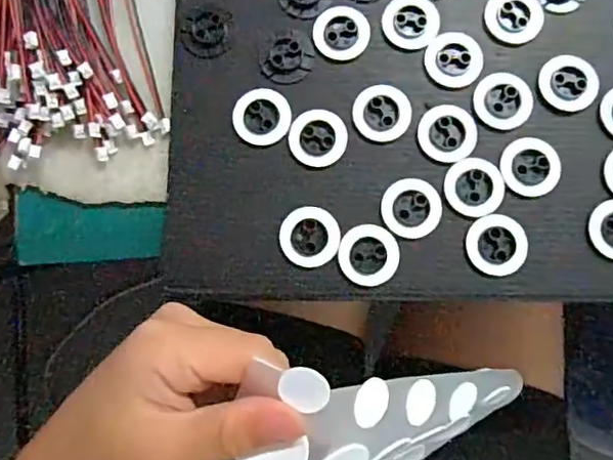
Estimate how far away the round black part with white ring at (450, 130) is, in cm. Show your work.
Endpoints: (416, 134), (477, 134)
Real size ≈ 3.0 cm
Size in the image = 477 − 416 = 61 px
Focal length ≈ 570 px
Depth = focal length × real size / size in the image = 570 × 3.0 / 61 = 28.0 cm
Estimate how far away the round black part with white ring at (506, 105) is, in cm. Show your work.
Endpoints: (472, 101), (533, 101)
Real size ≈ 3.0 cm
Size in the image = 533 − 472 = 61 px
Depth = focal length × real size / size in the image = 570 × 3.0 / 61 = 28.0 cm
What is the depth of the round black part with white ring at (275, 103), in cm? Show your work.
Endpoints: (231, 117), (292, 117)
Real size ≈ 3.0 cm
Size in the image = 292 − 231 = 61 px
Depth = focal length × real size / size in the image = 570 × 3.0 / 61 = 28.0 cm
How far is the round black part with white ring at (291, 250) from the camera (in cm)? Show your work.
Endpoints: (278, 237), (340, 237)
Real size ≈ 3.0 cm
Size in the image = 340 − 278 = 62 px
Depth = focal length × real size / size in the image = 570 × 3.0 / 62 = 27.6 cm
